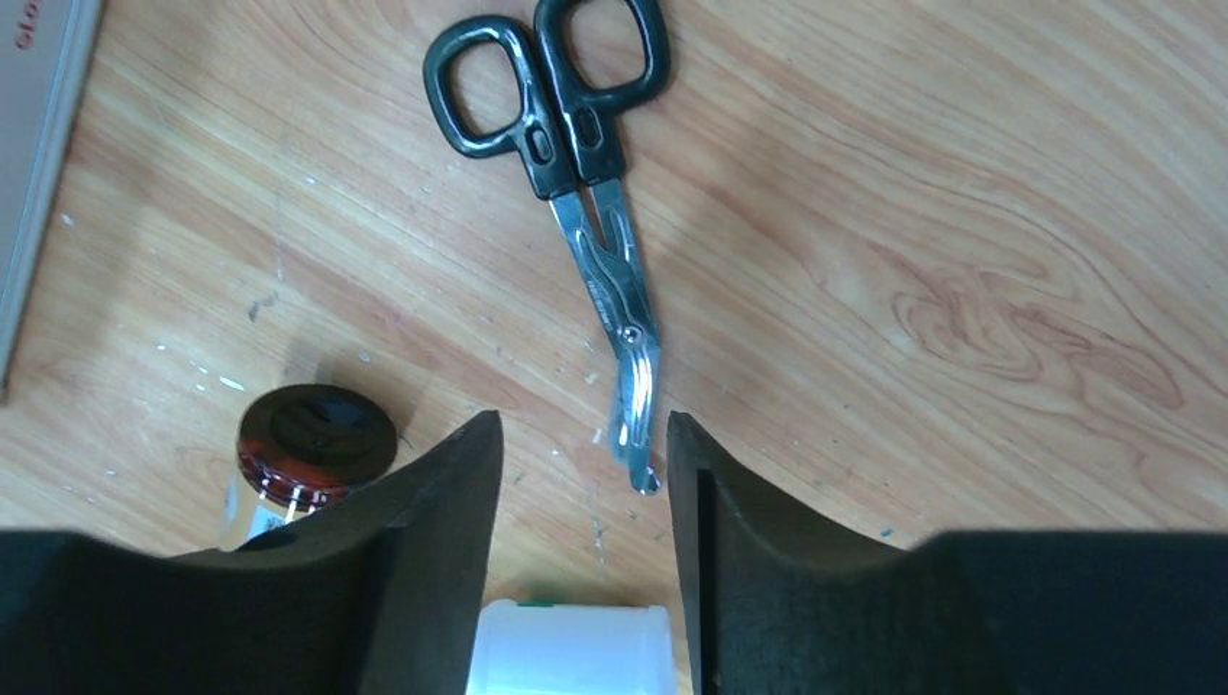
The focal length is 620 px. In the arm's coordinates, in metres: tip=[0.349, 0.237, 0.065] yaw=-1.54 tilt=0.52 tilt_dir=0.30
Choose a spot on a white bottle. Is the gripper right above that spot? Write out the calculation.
White bottle: at (552, 650)
Where the gripper would land: (610, 359)
Offset right in the picture ≈ -0.015 m
Offset up in the picture ≈ -0.094 m
Picture right, in the arm's axes = (cos(yaw), sin(yaw)) = (cos(-1.54), sin(-1.54)) = (0.031, -1.000)
Picture up, in the arm's axes = (-sin(yaw), cos(yaw)) = (1.000, 0.031)
Move = offset right * picture right + offset up * picture up = -0.015 * (0.031, -1.000) + (-0.094) * (1.000, 0.031) = (-0.094, 0.012) m
New position = tip + move = (0.349, 0.237) + (-0.094, 0.012) = (0.255, 0.249) m
Length of the move = sqrt((-0.094)^2 + 0.012^2) = 0.095 m
Lined up (within 0.02 m)? 0.095 >= 0.02, so no
